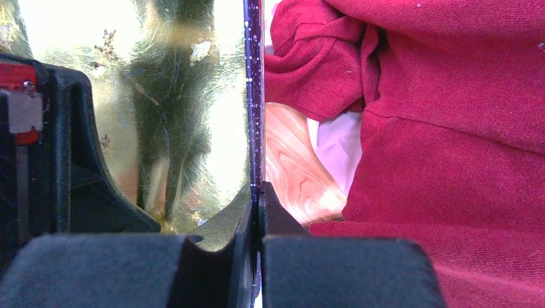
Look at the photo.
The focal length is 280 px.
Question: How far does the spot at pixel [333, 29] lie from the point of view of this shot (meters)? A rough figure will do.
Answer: ~0.22 m

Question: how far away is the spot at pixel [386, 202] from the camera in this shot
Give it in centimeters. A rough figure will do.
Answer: ~20 cm

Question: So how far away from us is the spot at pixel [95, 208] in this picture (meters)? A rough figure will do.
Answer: ~0.12 m

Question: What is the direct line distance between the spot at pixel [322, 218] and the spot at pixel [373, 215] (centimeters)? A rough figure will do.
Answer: ~9 cm

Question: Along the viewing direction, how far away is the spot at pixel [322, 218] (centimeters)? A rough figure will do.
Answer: ~30 cm

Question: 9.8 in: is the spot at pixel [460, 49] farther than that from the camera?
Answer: Nope

